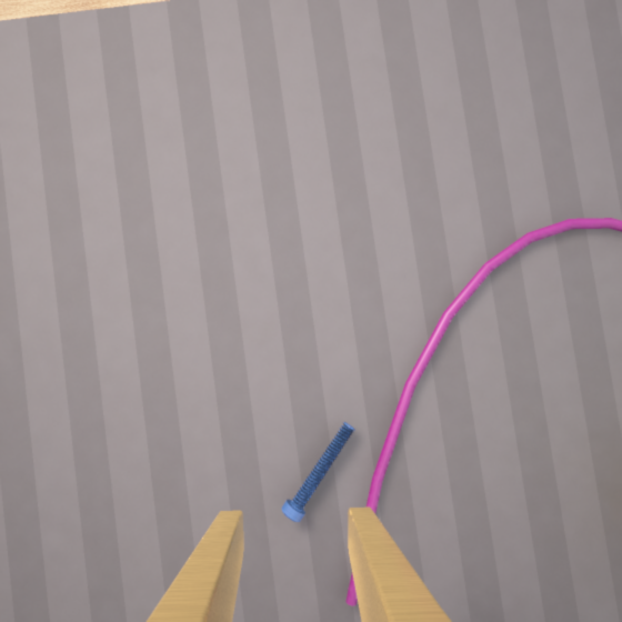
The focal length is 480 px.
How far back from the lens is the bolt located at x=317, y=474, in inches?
7.7 in
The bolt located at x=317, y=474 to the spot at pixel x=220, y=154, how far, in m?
0.142 m
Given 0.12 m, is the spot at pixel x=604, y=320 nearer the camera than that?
nope
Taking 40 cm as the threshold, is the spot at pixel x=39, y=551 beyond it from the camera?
nope
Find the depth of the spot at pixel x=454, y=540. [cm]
20.1 cm
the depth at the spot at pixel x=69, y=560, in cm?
19.8 cm
